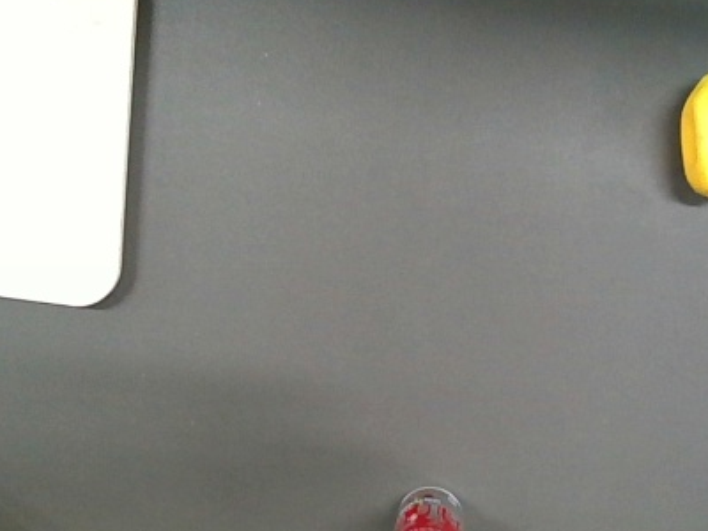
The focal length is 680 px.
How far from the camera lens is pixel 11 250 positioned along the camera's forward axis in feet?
1.828

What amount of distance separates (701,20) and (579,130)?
11.7 cm

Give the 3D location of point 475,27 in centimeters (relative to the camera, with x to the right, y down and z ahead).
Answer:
(8.9, -17.3, 50.5)

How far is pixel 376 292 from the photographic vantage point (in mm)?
525

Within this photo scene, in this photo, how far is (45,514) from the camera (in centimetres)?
57.0

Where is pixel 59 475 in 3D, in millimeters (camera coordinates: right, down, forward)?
(-238, 171, 566)

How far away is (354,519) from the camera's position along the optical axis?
1.760 ft

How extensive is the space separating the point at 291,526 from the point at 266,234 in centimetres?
23.4

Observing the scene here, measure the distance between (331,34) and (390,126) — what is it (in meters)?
0.079

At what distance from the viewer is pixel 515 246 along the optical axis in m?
0.509

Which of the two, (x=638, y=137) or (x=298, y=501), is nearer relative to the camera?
(x=638, y=137)

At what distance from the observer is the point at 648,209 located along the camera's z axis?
0.495 m

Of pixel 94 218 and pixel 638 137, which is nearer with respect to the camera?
pixel 638 137

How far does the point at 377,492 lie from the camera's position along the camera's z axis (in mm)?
533

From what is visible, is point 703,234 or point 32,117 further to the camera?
point 32,117

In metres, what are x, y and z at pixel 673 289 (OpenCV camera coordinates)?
(0.242, 0.018, 0.495)

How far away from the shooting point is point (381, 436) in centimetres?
53.0

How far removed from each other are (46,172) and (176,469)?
0.823ft

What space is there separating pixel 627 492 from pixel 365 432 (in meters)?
0.213

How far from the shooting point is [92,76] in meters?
0.541

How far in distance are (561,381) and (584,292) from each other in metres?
0.071
